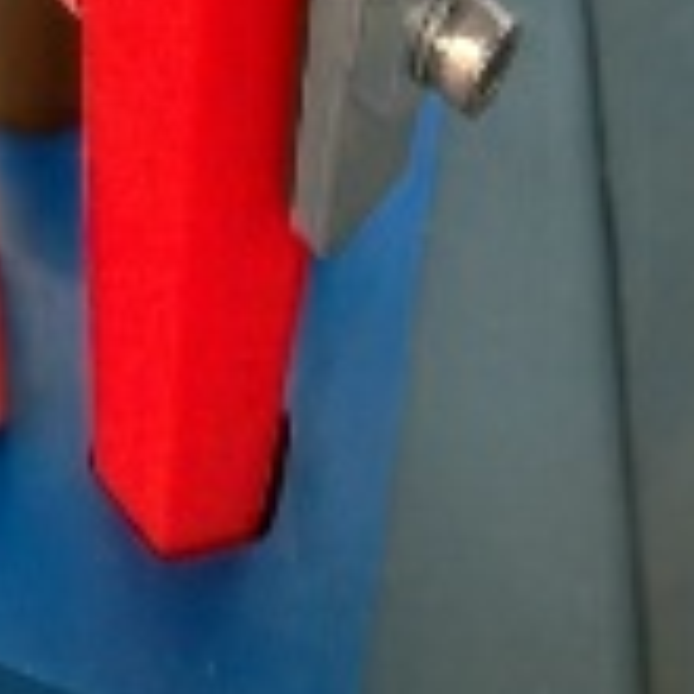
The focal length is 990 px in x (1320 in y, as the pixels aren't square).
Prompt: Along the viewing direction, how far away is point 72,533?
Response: 201 mm.

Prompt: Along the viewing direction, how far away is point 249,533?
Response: 209 mm.

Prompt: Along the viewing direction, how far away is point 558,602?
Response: 268 mm.

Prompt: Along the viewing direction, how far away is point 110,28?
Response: 134 mm.

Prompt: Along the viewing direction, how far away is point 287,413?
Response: 223 mm.

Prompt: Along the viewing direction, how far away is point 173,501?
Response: 189 mm.

